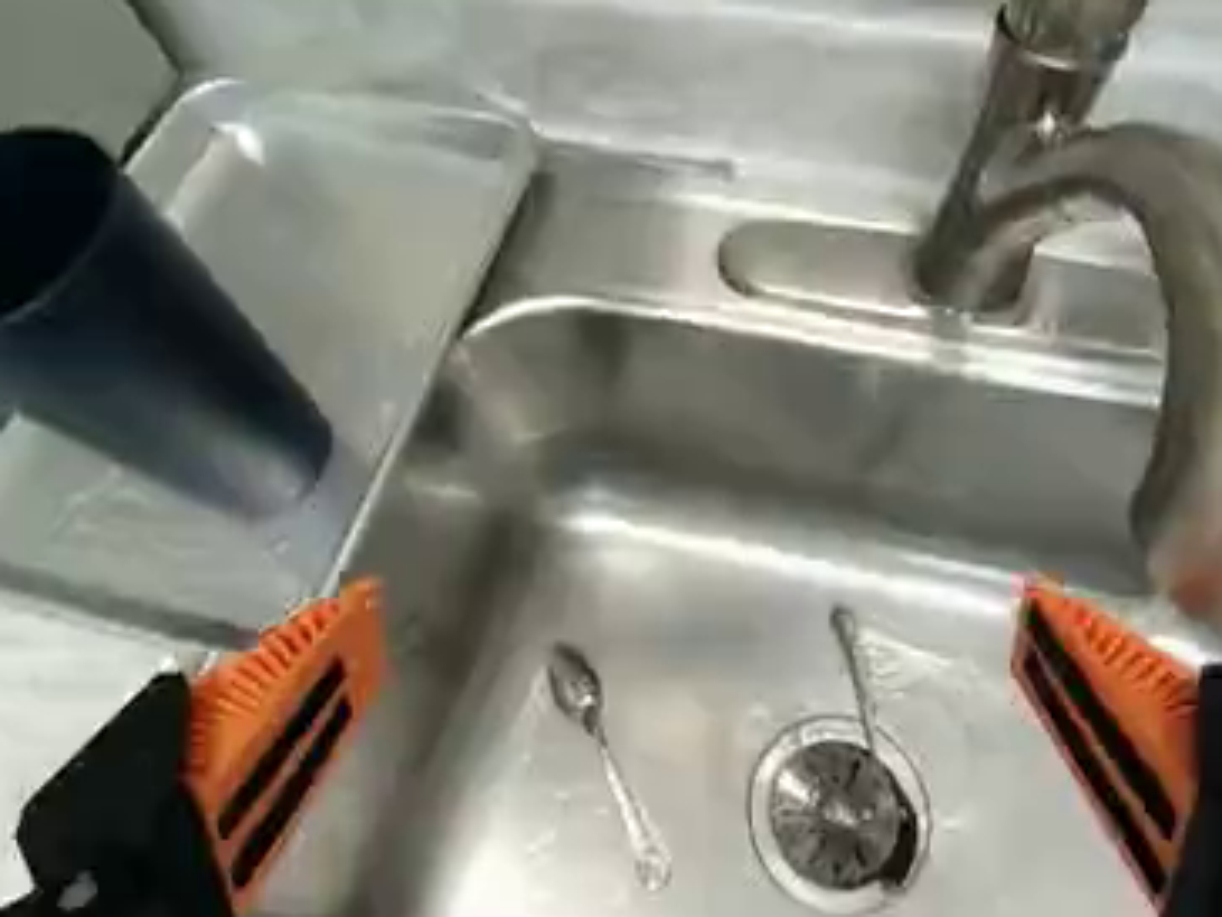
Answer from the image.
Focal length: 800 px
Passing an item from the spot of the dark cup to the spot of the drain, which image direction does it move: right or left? right
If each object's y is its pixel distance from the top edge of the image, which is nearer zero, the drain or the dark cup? the dark cup
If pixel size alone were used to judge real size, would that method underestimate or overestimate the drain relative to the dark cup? underestimate
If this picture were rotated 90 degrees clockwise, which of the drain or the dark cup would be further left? the drain
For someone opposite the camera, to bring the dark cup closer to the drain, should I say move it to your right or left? left
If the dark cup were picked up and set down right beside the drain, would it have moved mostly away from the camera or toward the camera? away from the camera
